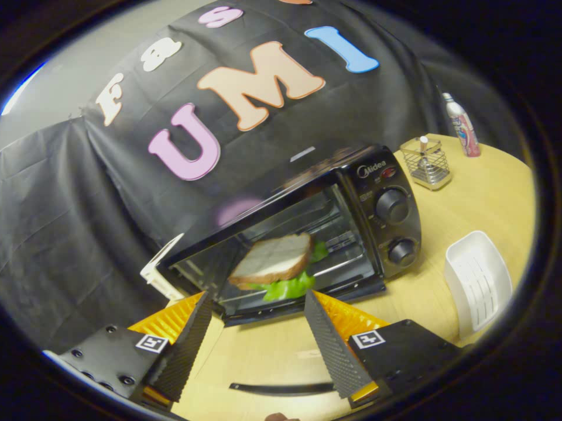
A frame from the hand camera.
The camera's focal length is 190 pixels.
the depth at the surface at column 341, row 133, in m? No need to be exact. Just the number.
0.58
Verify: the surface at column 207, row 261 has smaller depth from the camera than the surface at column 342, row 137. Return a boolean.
true
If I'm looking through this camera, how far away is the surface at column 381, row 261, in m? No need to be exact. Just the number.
0.19
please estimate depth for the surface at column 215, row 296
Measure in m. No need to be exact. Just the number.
0.27
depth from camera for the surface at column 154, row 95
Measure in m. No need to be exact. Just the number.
0.52
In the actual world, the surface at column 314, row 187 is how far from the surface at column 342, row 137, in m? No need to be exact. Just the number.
0.53
